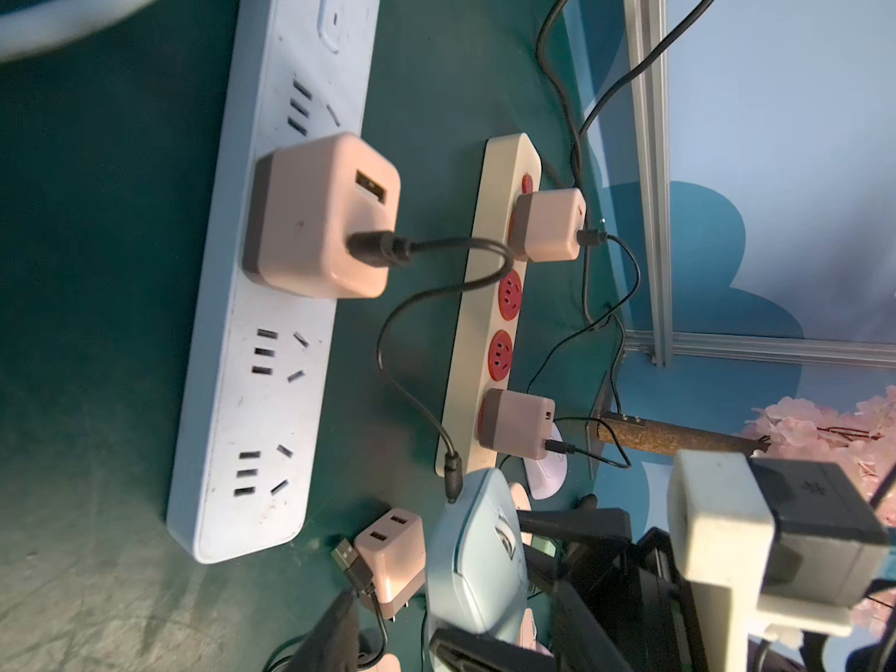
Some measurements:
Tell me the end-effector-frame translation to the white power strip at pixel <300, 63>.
55 millimeters left, 119 millimeters up and 106 millimeters forward
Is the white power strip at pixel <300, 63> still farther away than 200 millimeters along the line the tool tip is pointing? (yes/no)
no
